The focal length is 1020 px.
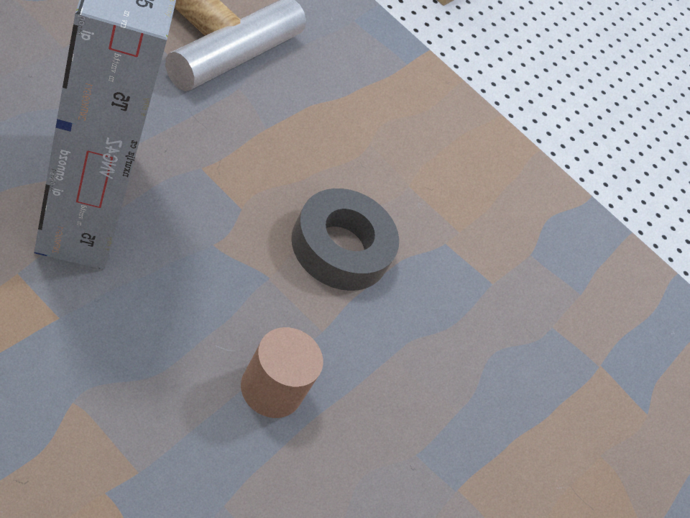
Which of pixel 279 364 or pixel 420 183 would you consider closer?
pixel 279 364

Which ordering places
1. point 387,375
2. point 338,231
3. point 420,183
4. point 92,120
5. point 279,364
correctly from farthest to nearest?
point 420,183 > point 338,231 > point 387,375 > point 279,364 > point 92,120

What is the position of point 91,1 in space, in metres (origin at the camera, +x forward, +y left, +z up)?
(0.434, 0.108, 0.109)

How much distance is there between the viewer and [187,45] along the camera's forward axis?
66.2 cm

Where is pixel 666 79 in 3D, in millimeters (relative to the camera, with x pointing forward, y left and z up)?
(2053, -646, 360)

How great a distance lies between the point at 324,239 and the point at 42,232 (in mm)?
164

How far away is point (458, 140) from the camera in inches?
28.87

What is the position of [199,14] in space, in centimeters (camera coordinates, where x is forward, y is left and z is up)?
(69.0, 9.8, 16.5)

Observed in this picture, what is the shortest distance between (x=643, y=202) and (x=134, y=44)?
1503mm

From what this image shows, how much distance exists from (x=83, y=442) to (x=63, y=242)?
11.1 cm

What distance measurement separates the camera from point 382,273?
62.3 centimetres

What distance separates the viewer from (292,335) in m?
0.545

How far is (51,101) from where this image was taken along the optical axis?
2.062 ft

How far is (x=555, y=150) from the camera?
1.810 m

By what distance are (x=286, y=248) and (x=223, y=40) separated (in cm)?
15.1

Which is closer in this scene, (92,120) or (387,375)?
(92,120)

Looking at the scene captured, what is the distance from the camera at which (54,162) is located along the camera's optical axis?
19.77 inches

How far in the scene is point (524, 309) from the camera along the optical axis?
662 millimetres

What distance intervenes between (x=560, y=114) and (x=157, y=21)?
1519 millimetres

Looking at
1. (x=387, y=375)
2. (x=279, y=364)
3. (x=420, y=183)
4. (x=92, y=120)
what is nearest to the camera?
(x=92, y=120)

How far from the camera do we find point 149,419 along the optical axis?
530 millimetres

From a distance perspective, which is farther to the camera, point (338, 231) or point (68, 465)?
point (338, 231)

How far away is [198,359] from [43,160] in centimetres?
15.4
